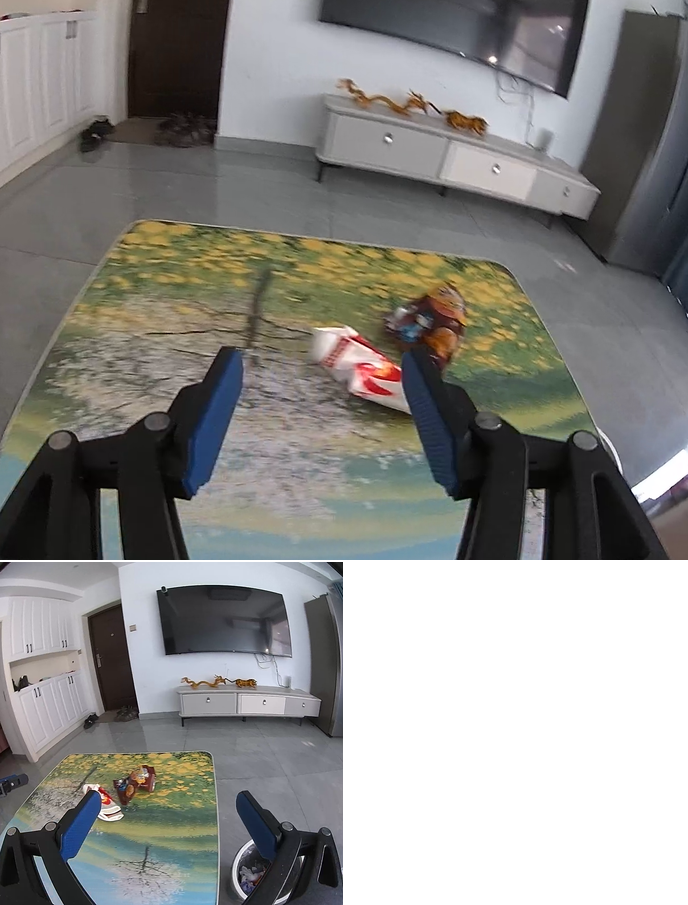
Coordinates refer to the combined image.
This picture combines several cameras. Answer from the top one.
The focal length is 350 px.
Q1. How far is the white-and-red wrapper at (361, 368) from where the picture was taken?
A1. 30.9 cm.

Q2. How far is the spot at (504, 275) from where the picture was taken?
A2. 52.6 cm.

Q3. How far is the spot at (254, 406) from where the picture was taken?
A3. 27.9 cm.

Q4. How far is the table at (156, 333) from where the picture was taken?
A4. 31.1 cm.

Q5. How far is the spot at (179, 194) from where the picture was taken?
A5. 142.0 cm.

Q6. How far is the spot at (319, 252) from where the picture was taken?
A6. 47.8 cm.

